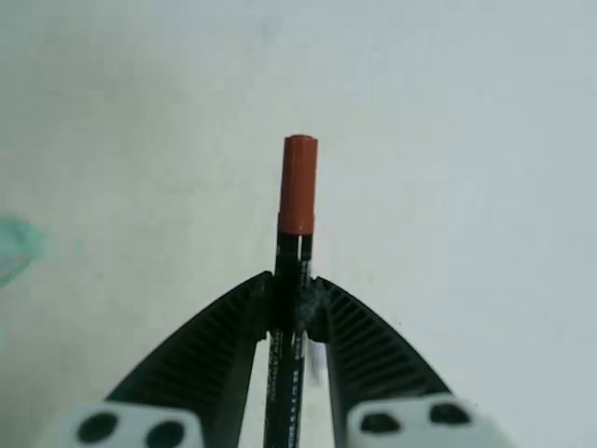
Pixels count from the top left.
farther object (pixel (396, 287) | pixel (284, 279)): pixel (396, 287)
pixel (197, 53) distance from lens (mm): 261
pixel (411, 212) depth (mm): 285
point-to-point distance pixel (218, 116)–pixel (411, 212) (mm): 141
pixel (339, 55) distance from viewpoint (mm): 269
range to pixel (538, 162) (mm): 293
